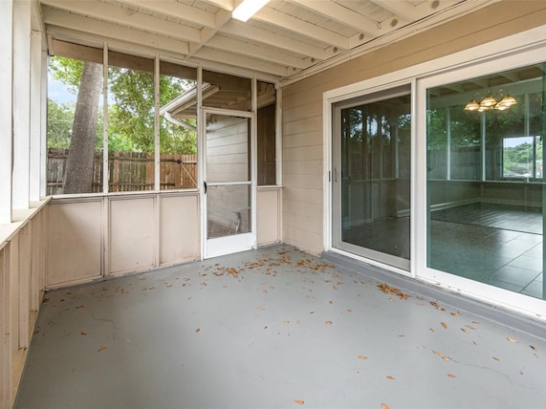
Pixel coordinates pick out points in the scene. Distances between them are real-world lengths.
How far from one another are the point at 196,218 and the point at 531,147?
3.95m

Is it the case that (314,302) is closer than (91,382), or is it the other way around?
(91,382)

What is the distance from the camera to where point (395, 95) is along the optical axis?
354 centimetres

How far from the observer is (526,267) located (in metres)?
2.53

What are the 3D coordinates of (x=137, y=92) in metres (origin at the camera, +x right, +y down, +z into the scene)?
(-1.78, -1.48, 4.02)

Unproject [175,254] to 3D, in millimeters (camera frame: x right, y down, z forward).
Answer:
(-1391, 719, 4348)

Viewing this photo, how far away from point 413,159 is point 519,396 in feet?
7.42

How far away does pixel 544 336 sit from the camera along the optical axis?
2.30 m

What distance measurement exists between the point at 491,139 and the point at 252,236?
3.53m

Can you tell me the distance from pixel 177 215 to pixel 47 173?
5.06ft

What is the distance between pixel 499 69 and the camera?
259 centimetres

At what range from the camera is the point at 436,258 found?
10.4 ft

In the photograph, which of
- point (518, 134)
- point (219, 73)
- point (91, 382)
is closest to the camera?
point (91, 382)

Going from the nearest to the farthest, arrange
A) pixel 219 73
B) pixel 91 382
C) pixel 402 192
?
pixel 91 382, pixel 402 192, pixel 219 73

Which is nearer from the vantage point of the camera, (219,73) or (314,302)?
(314,302)

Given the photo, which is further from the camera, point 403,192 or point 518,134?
point 403,192

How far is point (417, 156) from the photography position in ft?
10.7

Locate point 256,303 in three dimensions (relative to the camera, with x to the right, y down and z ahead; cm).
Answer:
(-16, 101, 306)

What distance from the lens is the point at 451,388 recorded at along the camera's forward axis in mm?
1809

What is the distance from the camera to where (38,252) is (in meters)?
2.80

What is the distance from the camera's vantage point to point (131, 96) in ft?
13.1

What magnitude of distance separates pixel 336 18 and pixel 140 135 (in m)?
2.77

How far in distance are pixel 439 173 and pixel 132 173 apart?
3.70m
